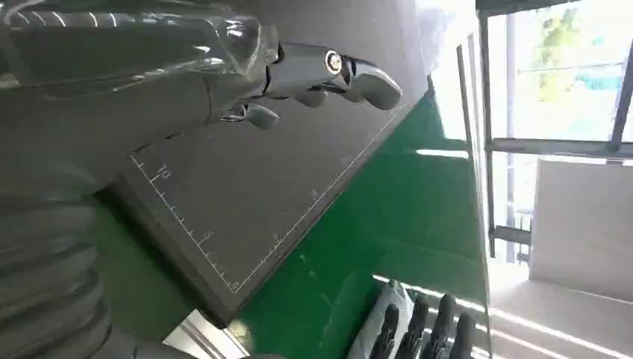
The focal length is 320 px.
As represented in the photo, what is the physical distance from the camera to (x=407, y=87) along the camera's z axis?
0.378m

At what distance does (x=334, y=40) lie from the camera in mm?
263

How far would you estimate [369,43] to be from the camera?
30.5 cm

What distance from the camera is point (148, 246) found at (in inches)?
6.93
